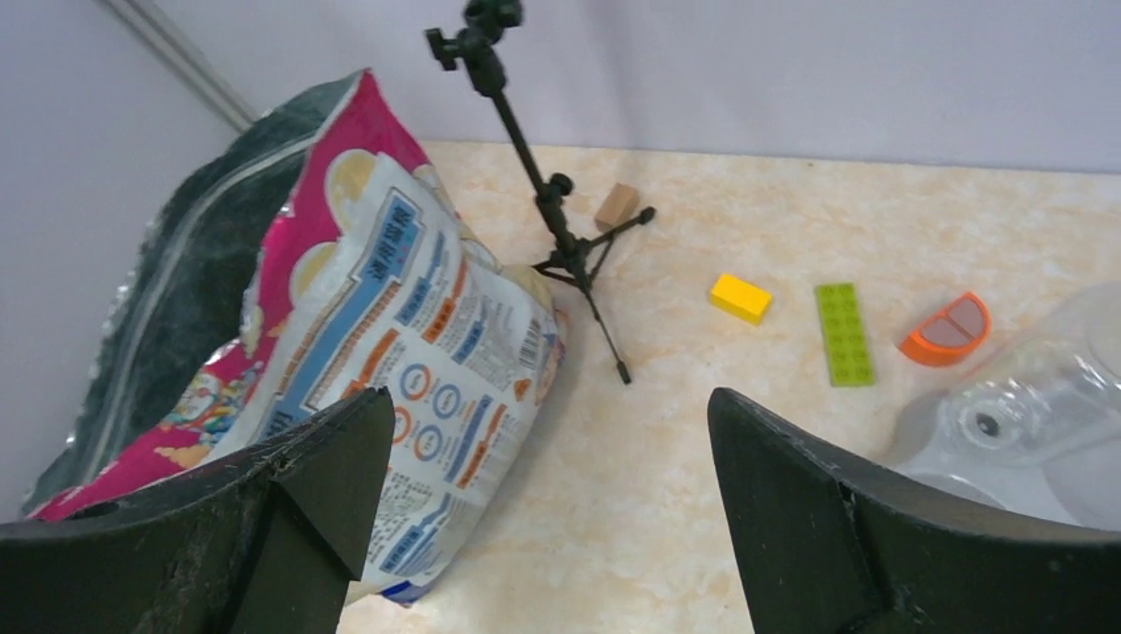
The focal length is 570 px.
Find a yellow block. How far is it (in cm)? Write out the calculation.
Location: (736, 296)
Endpoints: (714, 286), (766, 310)
Apparent size = sqrt((766 - 714)**2 + (310 - 286)**2) = 57 px
True size ~ 5.1 cm
Depth = focal length * true size / apparent size = 570 * 5.1 / 57 = 51.0 cm
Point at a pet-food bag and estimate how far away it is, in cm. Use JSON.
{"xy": [384, 304], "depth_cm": 33.7}
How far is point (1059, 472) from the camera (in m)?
0.412
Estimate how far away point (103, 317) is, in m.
0.686
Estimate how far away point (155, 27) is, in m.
0.670
